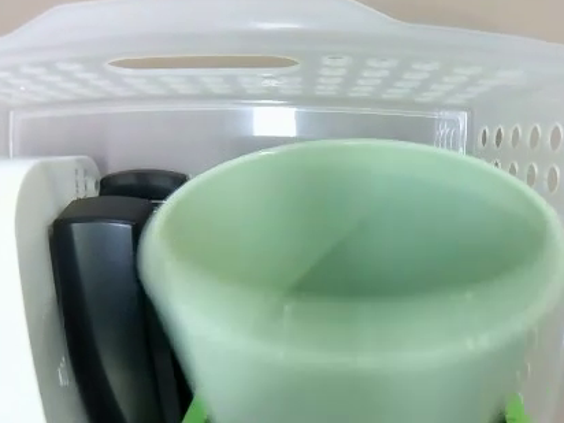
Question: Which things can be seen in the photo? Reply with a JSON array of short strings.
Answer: ["pale green cup", "white plastic basket with holes", "black object", "white object at the left edge", "bright green gripper tips"]

Question: In three-dimensional space, how far apart are the basket at (206,13) and the point at (108,308)? [m]
Answer: 0.093 m

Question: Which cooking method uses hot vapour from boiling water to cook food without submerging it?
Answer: Steaming

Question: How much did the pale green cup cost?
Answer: Can't tell from the photo.

Question: Is the basket at (206,13) further away from the camera than the point at (108,308)? Write 1 for yes and 0 for no.
Answer: 0

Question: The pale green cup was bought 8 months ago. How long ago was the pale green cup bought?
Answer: 8 months ago

Question: Estimate how far from the lens the spot at (262,47) is. [m]
Answer: 0.121 m

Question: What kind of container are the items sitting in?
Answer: A white plastic basket with holes

